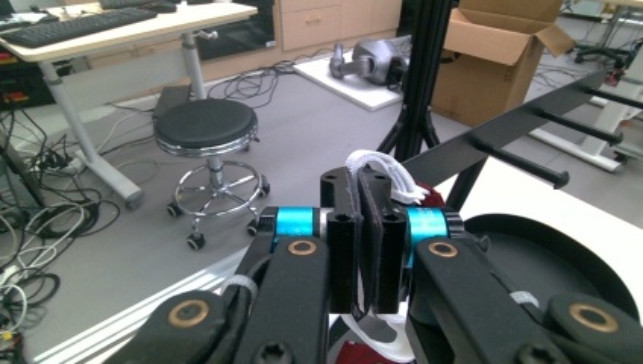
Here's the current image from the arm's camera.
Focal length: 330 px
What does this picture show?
A black robot gripper with blue parts holds a looped white cord in a room with a stool, desks, a cardboard box and many loose cables.
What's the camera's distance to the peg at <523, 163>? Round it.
~15 centimeters
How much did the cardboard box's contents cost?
The photo gives no way to tell what the contents cost.
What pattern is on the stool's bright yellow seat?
The seat is plain black, not yellow.
